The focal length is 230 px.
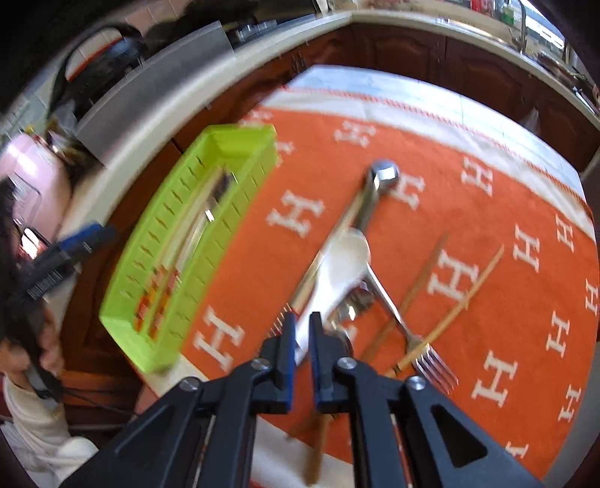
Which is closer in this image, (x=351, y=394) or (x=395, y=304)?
(x=351, y=394)

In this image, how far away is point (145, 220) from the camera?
0.233 m

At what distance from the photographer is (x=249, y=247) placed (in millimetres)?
236

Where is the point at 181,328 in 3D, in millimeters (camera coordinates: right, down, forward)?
(-118, 69, 198)

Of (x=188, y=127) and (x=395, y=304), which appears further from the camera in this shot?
(x=188, y=127)

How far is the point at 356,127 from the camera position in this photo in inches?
10.91

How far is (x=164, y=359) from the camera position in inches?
7.06

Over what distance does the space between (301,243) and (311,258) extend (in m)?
0.020

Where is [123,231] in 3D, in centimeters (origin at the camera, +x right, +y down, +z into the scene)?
(-29.7, -4.6, 29.7)

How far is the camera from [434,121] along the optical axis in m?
0.259

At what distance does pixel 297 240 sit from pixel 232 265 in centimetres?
7.2

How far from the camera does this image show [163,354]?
17.7cm

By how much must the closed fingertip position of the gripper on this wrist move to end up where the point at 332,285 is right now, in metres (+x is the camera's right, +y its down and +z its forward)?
(0.026, -0.014, 0.064)

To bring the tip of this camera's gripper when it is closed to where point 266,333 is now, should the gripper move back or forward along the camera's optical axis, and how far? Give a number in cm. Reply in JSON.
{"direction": "forward", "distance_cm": 6.8}

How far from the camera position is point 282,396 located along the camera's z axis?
2.61 inches

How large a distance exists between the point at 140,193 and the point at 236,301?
0.872 ft

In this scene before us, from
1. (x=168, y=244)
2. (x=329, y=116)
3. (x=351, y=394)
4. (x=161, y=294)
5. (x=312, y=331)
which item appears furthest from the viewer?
(x=329, y=116)

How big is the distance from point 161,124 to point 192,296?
0.883 ft

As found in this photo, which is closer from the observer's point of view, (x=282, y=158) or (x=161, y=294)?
(x=161, y=294)

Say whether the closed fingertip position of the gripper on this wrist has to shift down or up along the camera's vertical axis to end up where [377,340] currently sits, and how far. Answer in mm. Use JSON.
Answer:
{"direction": "down", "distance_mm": 32}

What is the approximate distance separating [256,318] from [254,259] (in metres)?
0.059

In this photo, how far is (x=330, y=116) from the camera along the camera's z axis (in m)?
0.298

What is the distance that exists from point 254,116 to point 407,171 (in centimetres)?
27.0

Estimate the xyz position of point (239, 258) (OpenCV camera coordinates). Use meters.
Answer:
(-0.064, 0.000, 0.233)

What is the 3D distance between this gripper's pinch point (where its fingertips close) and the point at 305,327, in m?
0.057

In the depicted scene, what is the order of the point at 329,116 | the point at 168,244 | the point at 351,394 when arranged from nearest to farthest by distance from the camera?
the point at 351,394, the point at 168,244, the point at 329,116

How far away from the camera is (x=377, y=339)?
17.6 cm
